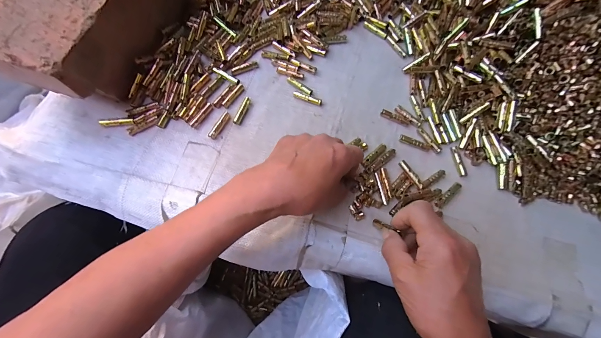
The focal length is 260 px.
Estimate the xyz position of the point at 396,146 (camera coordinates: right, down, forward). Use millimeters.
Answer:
(123, -29, 341)

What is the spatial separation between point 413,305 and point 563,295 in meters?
0.20

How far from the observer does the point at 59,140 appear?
31.6 cm

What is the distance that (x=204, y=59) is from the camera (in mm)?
373

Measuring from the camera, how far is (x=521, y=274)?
28.9cm

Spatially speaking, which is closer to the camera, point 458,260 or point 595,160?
point 458,260

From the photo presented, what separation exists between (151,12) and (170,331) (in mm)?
404

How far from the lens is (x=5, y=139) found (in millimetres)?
331

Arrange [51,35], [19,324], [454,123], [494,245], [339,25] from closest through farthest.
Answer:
[19,324], [51,35], [494,245], [454,123], [339,25]

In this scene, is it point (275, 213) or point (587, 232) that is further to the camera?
point (587, 232)

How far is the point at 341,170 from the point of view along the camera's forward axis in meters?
0.25

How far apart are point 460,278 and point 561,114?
0.27 m

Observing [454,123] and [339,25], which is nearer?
[454,123]

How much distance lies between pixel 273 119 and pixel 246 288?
1.287 ft

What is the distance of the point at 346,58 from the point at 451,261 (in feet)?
0.99

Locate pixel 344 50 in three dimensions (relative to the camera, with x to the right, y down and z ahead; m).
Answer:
(0.065, -0.177, 0.394)

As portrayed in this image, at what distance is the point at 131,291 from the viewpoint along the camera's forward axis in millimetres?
181

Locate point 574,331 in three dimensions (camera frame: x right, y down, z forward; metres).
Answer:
(0.291, 0.173, 0.281)

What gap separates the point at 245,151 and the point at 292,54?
0.534ft

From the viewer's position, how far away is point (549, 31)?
0.33 meters

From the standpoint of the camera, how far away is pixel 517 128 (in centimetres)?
33.4

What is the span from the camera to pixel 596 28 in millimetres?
312

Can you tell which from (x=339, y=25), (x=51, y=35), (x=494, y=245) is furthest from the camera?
(x=339, y=25)
